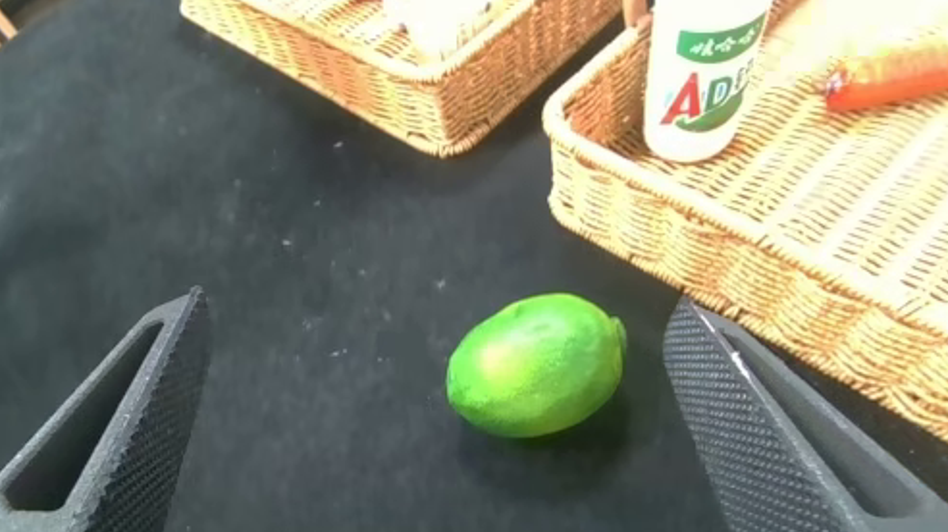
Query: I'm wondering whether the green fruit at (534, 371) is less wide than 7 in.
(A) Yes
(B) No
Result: (A) Yes
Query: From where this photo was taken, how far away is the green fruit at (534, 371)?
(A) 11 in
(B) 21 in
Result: (A) 11 in
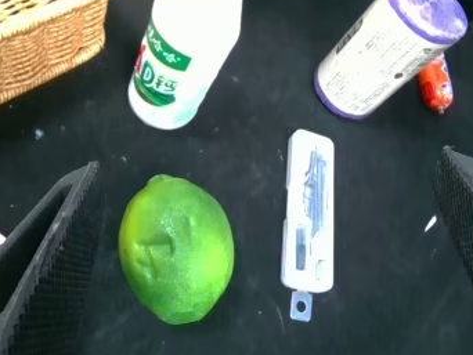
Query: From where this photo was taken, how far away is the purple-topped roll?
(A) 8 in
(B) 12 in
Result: (B) 12 in
